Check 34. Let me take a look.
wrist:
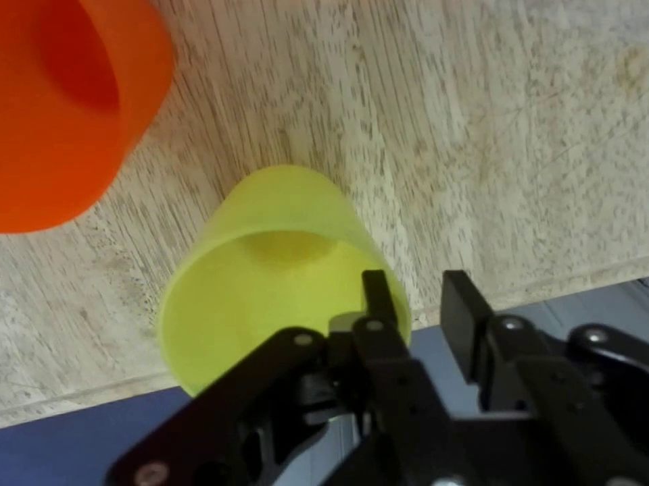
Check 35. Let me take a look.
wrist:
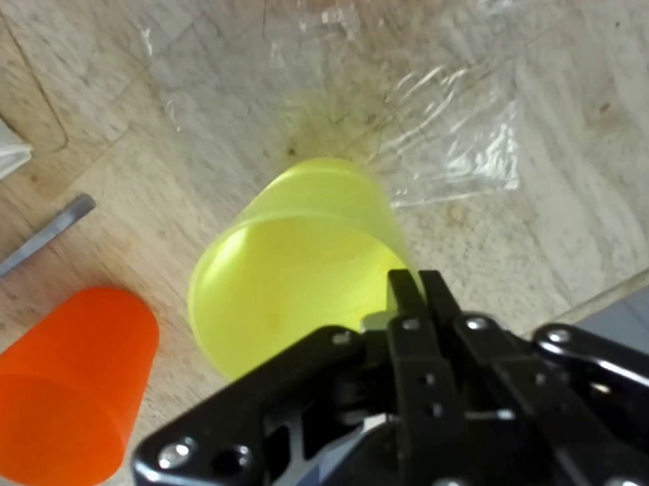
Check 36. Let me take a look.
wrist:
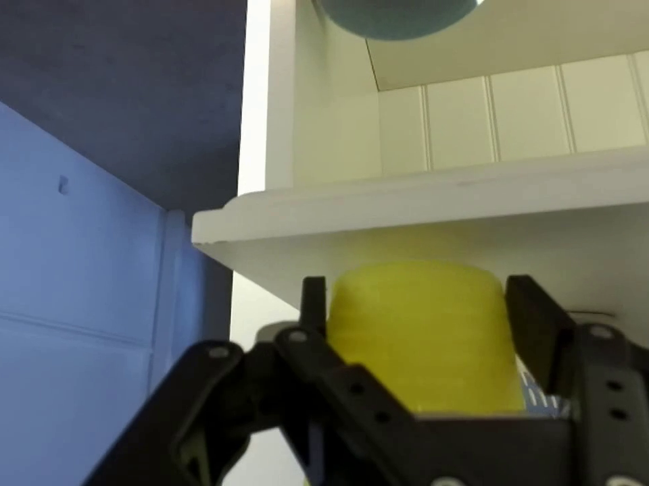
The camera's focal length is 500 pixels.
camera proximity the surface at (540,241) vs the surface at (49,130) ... the surface at (540,241)
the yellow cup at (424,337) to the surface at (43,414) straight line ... 114.8 in
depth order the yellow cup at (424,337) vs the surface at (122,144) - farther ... the surface at (122,144)
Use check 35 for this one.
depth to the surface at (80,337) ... 9.2 in
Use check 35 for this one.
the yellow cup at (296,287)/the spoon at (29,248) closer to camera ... the yellow cup
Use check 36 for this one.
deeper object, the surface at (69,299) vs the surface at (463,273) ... the surface at (69,299)
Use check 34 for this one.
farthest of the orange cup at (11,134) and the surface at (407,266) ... the surface at (407,266)
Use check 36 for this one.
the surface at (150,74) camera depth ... 90.9 in
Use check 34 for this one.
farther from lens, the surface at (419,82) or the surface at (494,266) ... the surface at (494,266)
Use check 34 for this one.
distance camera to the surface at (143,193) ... 8.6 in
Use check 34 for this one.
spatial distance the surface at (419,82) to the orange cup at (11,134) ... 5.8 in
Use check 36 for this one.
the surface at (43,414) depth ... 99.3 in
